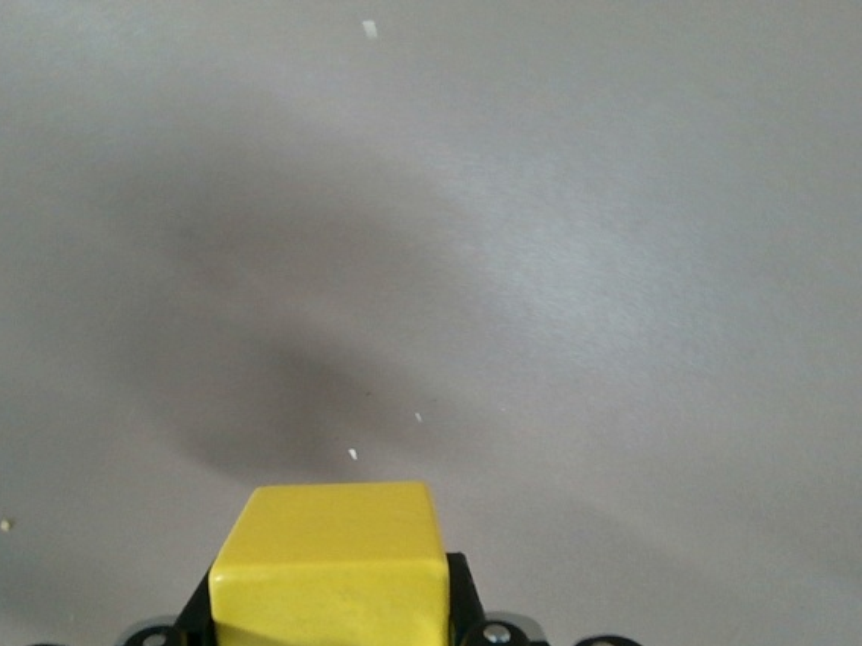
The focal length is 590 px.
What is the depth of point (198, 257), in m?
0.246
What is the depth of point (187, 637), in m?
0.118
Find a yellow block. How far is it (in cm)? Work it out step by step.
Pixel: (330, 578)
Endpoints: (212, 605), (447, 605)
Size in the image = 447 - 212 = 235 px
Actual size ≈ 5.0 cm
Distance = focal length · actual size / size in the image = 590 · 5.0 / 235 = 12.6 cm
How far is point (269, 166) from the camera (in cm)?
23.6
